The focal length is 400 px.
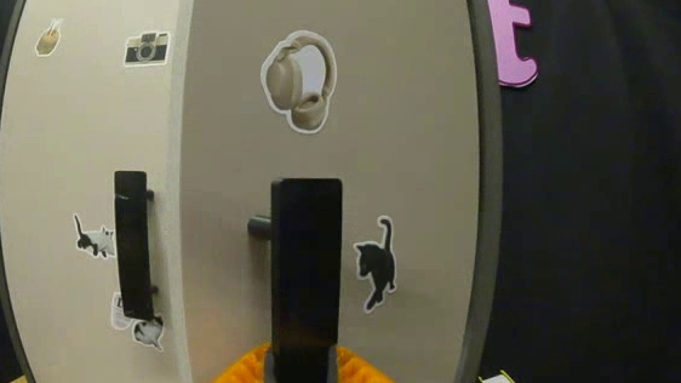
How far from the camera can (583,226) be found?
0.782m

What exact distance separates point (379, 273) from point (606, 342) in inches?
37.03

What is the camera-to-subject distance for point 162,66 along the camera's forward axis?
1.010 ft

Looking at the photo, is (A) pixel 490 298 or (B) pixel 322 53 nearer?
(B) pixel 322 53

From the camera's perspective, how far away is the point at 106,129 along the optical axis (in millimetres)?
310

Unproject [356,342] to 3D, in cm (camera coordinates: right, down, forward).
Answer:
(1.1, 10.1, 21.3)

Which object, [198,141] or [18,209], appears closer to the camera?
[198,141]

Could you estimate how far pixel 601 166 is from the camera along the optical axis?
78.3 centimetres

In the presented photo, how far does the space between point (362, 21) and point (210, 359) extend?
21.8 centimetres

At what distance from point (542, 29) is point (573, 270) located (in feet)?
2.189

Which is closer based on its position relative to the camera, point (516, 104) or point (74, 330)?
point (74, 330)

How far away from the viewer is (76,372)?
1.069 feet

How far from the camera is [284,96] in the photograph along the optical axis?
0.565 feet

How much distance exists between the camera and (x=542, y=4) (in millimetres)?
804

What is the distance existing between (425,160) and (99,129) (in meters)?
0.292

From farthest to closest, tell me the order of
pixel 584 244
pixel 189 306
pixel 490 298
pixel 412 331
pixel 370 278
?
1. pixel 584 244
2. pixel 490 298
3. pixel 412 331
4. pixel 370 278
5. pixel 189 306

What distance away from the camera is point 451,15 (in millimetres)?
278

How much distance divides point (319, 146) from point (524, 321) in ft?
2.732

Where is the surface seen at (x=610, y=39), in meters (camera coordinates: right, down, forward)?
(0.753, -0.447, 0.789)

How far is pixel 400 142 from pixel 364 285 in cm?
9.8

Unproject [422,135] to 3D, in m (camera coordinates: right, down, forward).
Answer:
(0.054, -0.041, 0.248)

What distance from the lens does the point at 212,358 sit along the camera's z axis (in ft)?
0.495

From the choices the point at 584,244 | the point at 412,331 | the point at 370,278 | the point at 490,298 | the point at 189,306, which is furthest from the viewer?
the point at 584,244
